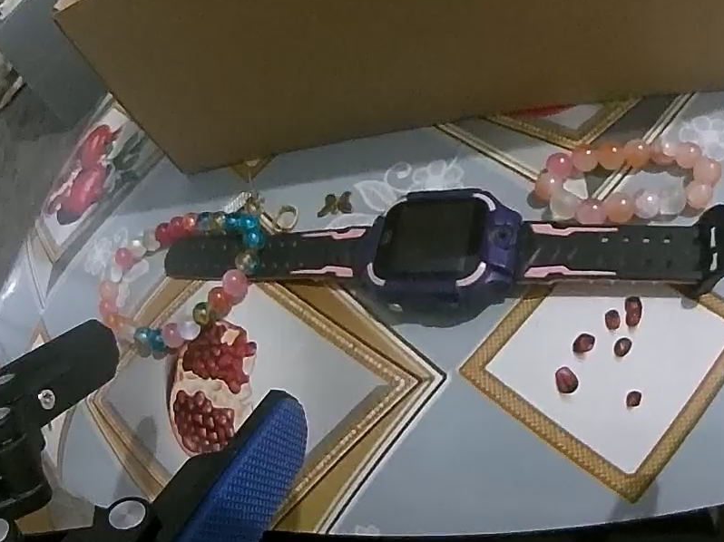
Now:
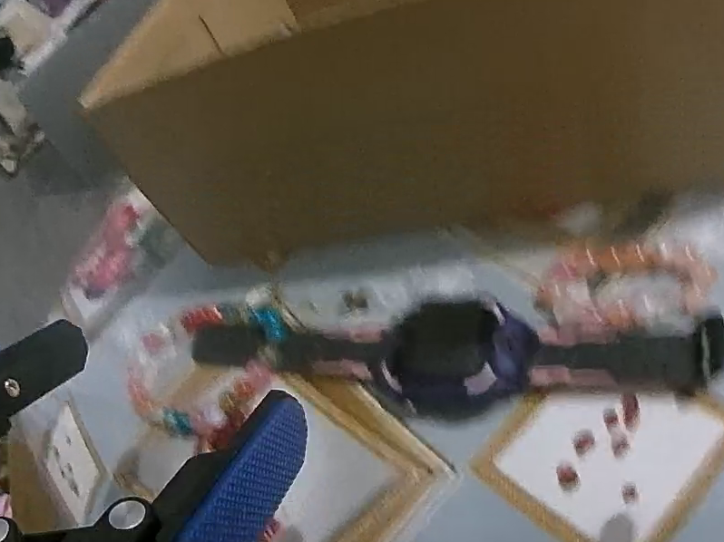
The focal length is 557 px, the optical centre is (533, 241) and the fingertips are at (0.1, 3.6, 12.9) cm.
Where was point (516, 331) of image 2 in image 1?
[510, 224]
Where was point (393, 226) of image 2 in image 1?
[379, 123]
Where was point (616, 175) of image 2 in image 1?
[616, 74]
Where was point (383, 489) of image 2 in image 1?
[367, 401]
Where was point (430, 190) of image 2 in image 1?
[421, 79]
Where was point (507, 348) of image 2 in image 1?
[502, 242]
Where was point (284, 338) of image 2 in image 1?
[262, 244]
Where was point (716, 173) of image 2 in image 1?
[719, 74]
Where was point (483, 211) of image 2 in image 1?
[476, 109]
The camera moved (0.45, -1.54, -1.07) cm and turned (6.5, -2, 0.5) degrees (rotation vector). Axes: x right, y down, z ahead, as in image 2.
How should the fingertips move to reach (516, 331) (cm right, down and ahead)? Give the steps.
Match in image 1: (510, 224)
Lens distortion: small
Corrected for the turn = (510, 224) rotated by (-6.5, 2, -0.5) degrees = (530, 287)
Shift in y = 287 - 331 = -44 px
Pixels from centre = 287 - 241 = 46 px
Depth = (focal length * move down - pixels from centre * move ahead) / shift = (557 * (-1.54) - 46 * (-1.07)) / (-44) = (-857.78 - (-49.22)) / (-44) = -808.56 / (-44) = 18.4 cm
Right of the camera = (x - centre x) * depth / focal length = (516 - 533) * 18.4 / 557 = -0.6 cm
Down from the camera = (y - centre y) * depth / focal length = (331 - 241) * 18.4 / 557 = 3.0 cm
From the fingertips = (right, down, depth) - fingertips = (-0.6, 3.0, 18.4) - (0.1, 3.6, 12.9) = (-0.7, -0.6, 5.5) cm
Between the fingers? no
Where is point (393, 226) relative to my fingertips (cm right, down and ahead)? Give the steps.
Match in image 1: (379, 123)
Lens distortion: too large to triangulate
Depth ~ 22.0 cm
Right of the camera ~ -5.7 cm
Down from the camera ~ -0.6 cm
From the fingertips = (right, down, depth) - fingertips = (-5.7, -0.6, 22.0) - (0.1, 3.6, 12.9) = (-5.8, -4.2, 9.1) cm
Between the fingers? no
